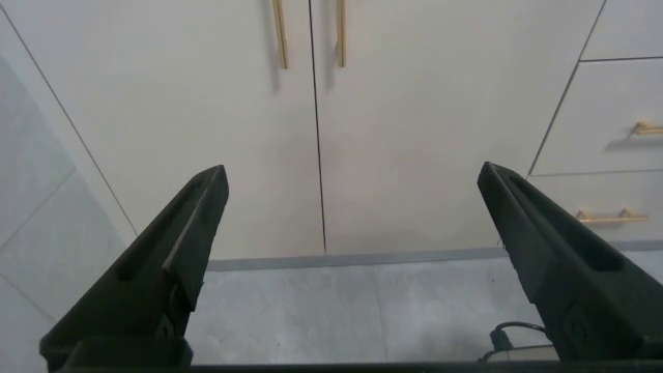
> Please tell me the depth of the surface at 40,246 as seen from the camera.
roughly 52.4 centimetres
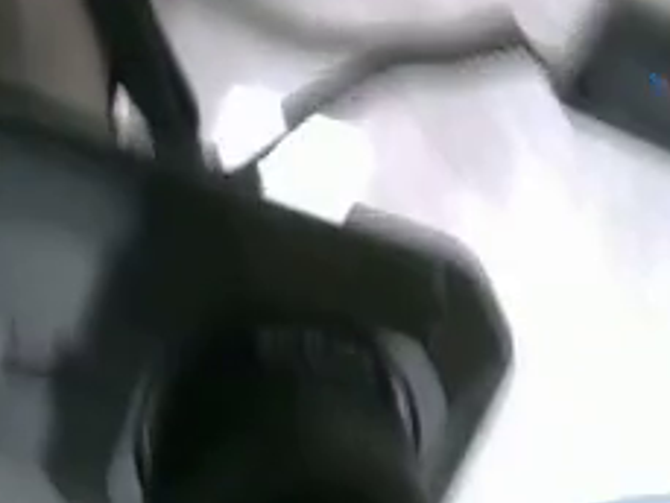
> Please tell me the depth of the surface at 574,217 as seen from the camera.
roughly 83.1 centimetres
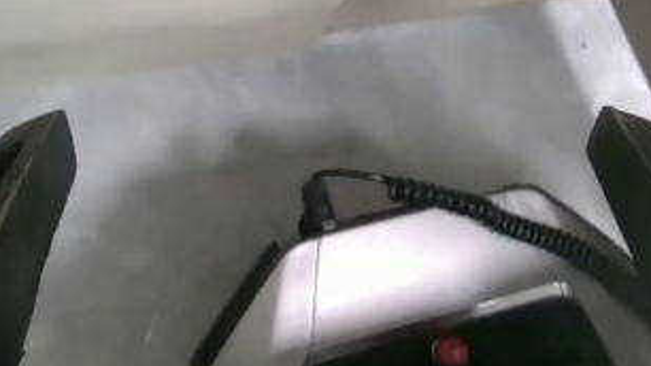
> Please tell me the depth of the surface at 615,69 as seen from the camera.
roughly 94.8 centimetres
